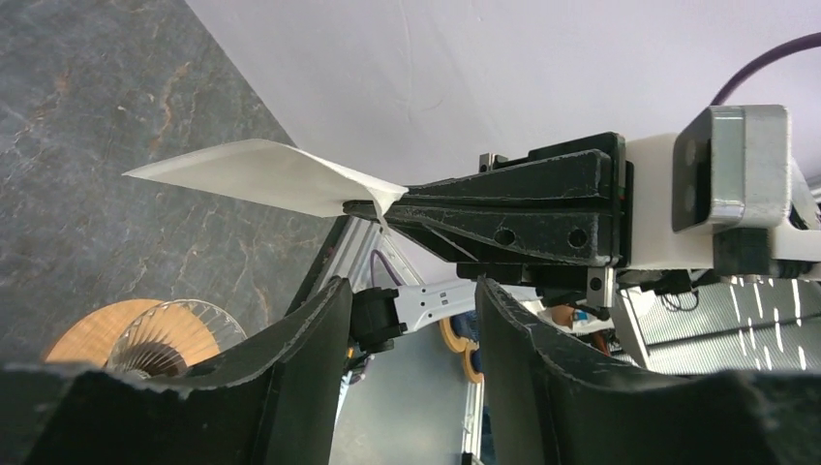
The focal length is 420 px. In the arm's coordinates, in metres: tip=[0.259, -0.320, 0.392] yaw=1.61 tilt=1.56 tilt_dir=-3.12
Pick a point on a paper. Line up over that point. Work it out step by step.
Paper: pixel (294, 179)
Where the gripper would land: (1, 434)
Offset right in the picture ≈ -0.024 m, ignoring height (the point only appears right of the landing spot because of the viewpoint)
Offset up in the picture ≈ 0.062 m
Picture right, in the arm's axes = (cos(yaw), sin(yaw)) = (cos(1.61), sin(1.61)) = (-0.039, 0.999)
Picture up, in the arm's axes = (-sin(yaw), cos(yaw)) = (-0.999, -0.039)
Move = offset right · picture right + offset up · picture up = -0.024 · (-0.039, 0.999) + 0.062 · (-0.999, -0.039) = (-0.061, -0.026) m
Goal = tip + move = (0.259, -0.320) + (-0.061, -0.026) = (0.198, -0.346) m
Length of the move = √((-0.061)² + (-0.026)²) = 0.066 m
Lined up before the move (within 0.02 m)? 0.066 ≥ 0.02, so no
